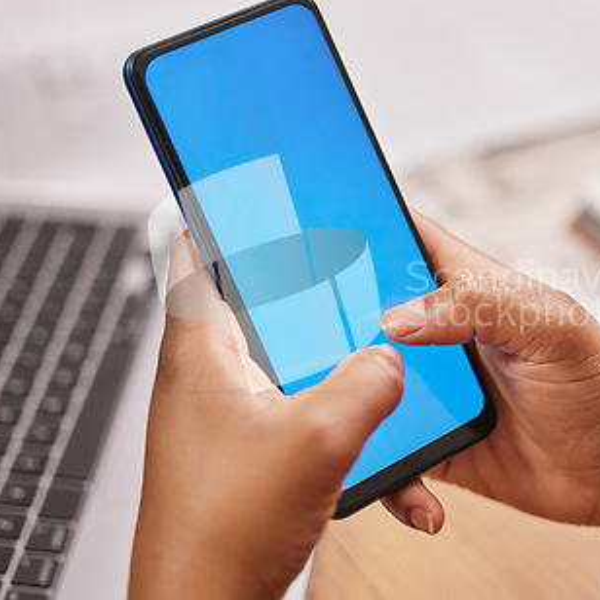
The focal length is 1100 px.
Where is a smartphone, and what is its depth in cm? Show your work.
Location: (304, 221)
Edge pixels: (203, 26), (429, 466)
Apparent size = sqrt((429 - 203)**2 + (466 - 26)**2) = 495 px
Actual size ~ 16.0 cm
Distance from the camera = focal length * actual size / apparent size = 1100 * 16.0 / 495 = 35.6 cm
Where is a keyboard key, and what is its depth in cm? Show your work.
Location: (94, 415)
Edge pixels: (71, 476), (121, 349)
Apparent size = sqrt((121 - 71)**2 + (476 - 349)**2) = 136 px
Actual size ~ 5.0 cm
Distance from the camera = focal length * actual size / apparent size = 1100 * 5.0 / 136 = 40.4 cm
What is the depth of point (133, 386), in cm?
41.8
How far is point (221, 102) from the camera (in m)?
0.35
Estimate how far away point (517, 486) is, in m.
0.40
